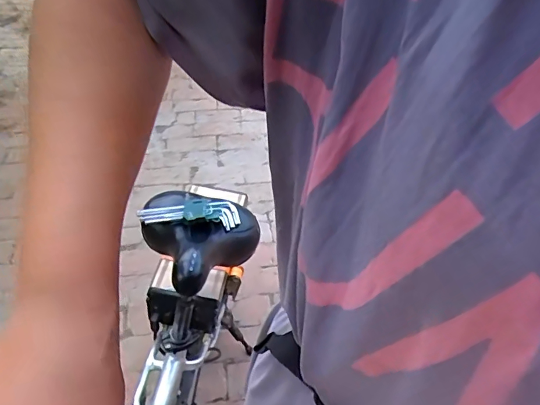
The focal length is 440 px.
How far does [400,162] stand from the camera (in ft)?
0.590

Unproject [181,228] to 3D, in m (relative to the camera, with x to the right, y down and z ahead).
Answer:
(-0.156, 0.046, 0.777)

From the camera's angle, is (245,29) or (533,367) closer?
(533,367)

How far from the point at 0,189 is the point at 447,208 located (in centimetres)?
242.3

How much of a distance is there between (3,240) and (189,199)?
59.34 inches

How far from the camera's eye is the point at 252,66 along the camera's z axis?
0.844ft

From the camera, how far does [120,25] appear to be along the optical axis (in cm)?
25.0

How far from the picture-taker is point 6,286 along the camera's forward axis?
1.738 m

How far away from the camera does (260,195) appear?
82.68 inches

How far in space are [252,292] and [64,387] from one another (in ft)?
4.814

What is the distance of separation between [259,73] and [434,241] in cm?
14.8

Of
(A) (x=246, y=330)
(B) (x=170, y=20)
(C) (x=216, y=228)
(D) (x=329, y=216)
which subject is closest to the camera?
(D) (x=329, y=216)

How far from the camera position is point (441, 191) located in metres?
0.159

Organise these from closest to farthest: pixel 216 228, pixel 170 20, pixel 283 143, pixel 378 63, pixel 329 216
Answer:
pixel 378 63 < pixel 329 216 < pixel 170 20 < pixel 283 143 < pixel 216 228

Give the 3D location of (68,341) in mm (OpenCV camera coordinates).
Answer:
(-92, 63, 203)

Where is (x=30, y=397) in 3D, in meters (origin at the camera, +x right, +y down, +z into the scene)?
(-0.102, 0.084, 0.191)

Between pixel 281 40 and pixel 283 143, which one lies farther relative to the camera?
pixel 283 143

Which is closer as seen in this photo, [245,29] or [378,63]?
[378,63]

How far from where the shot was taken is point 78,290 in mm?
207

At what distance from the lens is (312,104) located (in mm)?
254

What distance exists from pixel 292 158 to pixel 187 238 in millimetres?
493

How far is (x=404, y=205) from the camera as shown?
7.00 inches

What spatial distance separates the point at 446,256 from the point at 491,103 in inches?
2.24
